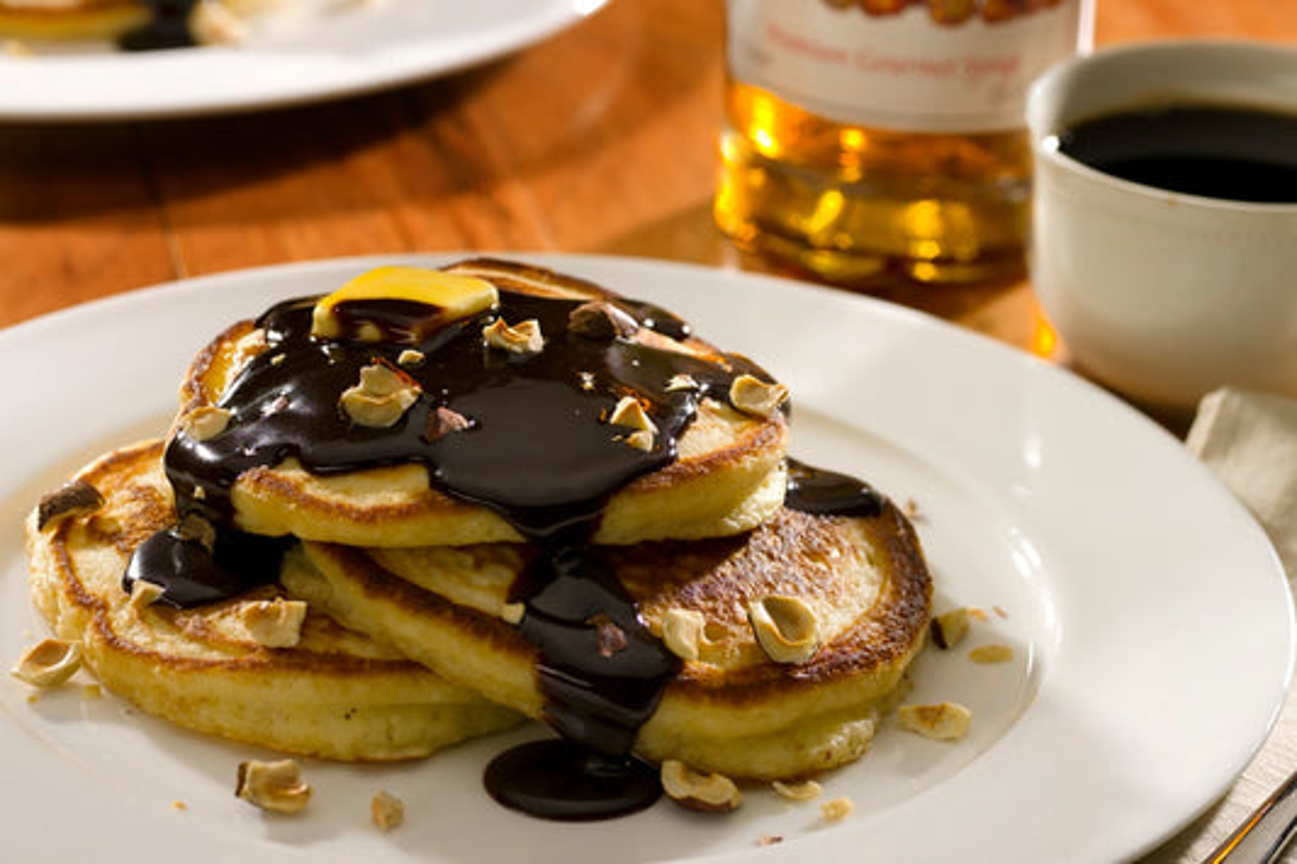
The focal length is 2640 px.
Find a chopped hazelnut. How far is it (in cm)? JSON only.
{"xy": [699, 789], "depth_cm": 44.7}
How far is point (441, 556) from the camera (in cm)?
46.4
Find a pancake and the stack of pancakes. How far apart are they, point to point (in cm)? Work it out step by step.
Pancake: pixel (663, 585), depth ≈ 46.9 cm
Stack of pancakes: pixel (490, 539), depth ≈ 45.6 cm
Gap in the image plane ≈ 3.1 cm
Depth gap = 46.9 - 45.6 = 1.3 cm
Distance = sqrt(gap in the image plane^2 + depth gap^2) = sqrt(3.1^2 + 1.3^2) = 3.4 cm
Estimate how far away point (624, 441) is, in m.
0.463
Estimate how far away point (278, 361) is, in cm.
48.9
